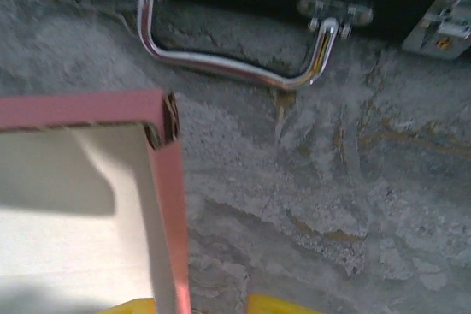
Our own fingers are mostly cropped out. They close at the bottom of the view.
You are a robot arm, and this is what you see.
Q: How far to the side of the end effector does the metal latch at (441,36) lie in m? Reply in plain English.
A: 0.109 m right to line up with the metal latch at (441,36).
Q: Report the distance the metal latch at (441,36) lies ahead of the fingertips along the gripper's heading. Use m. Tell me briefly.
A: Looks like 0.094 m.
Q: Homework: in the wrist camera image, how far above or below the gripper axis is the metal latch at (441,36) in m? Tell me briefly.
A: Move 0.069 m up.
